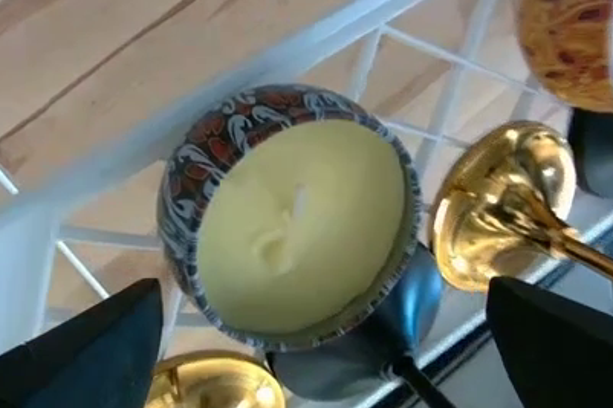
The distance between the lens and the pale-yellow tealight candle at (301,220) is 11.8 centimeters.
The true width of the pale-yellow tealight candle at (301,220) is 5.6 centimeters.
